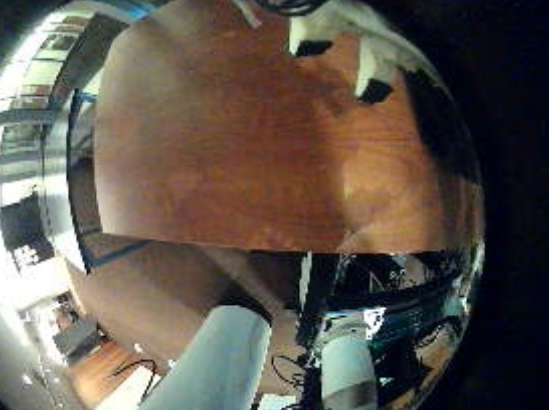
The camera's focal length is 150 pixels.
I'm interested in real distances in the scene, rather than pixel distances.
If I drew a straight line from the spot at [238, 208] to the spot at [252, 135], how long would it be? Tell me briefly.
Around 82 mm.
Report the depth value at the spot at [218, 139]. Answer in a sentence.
It's about 160 mm away.
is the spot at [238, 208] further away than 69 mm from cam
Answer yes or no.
Yes
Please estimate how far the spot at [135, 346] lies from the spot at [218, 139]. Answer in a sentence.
They're about 4119 mm apart.
